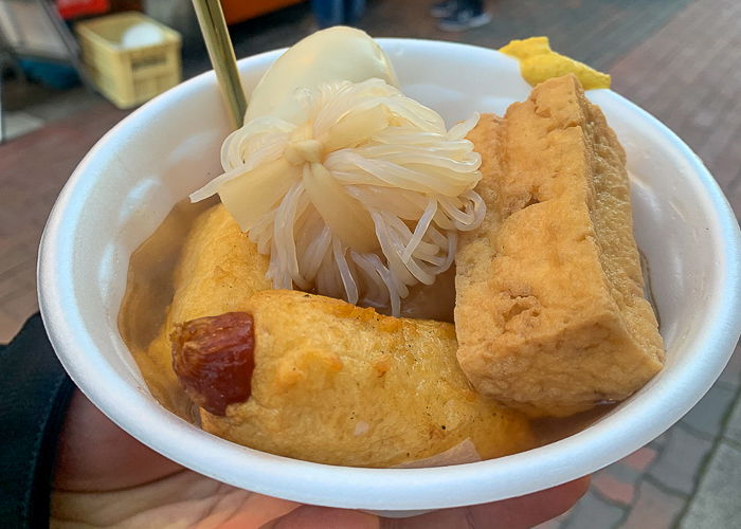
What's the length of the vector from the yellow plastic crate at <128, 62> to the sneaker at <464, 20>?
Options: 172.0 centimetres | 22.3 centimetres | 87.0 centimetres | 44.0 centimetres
172.0 centimetres
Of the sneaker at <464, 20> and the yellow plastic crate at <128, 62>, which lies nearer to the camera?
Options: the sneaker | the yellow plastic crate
the yellow plastic crate
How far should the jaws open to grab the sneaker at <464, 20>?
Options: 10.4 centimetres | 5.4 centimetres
10.4 centimetres
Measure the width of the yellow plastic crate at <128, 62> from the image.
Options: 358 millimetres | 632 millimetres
358 millimetres
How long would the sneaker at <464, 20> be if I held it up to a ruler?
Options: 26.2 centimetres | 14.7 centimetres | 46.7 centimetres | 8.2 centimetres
26.2 centimetres
